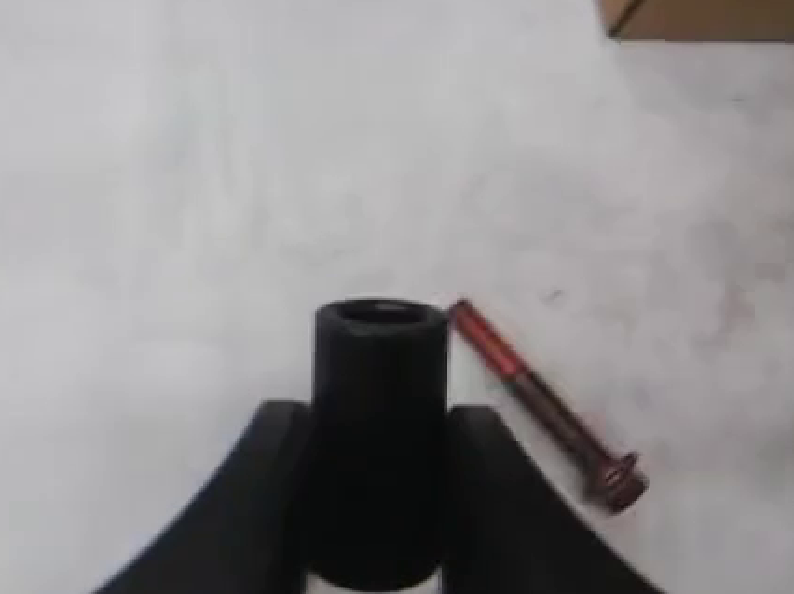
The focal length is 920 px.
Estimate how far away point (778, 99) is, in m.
0.33
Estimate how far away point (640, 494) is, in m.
0.26
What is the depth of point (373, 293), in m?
0.28
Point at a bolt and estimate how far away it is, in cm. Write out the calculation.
Position in the image: (614, 477)
Opposite edges: (448, 312), (635, 499)
Span in the image = √((635 − 448)² + (499 − 312)²) = 264 px
Physical span ≈ 7.4 cm
Distance from the camera = focal length × physical span / span in the image = 920 × 7.4 / 264 = 25.8 cm
